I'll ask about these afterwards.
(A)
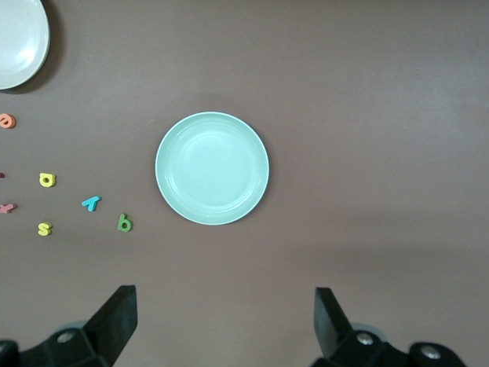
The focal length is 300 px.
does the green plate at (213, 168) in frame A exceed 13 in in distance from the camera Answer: Yes.
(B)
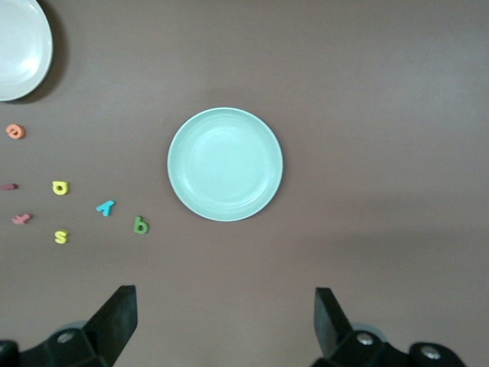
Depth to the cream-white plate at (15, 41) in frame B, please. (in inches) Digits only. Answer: 20.7
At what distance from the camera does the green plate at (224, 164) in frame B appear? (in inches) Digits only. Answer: 21.5
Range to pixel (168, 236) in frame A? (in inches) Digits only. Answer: 22.8
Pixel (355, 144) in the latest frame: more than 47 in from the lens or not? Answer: No.
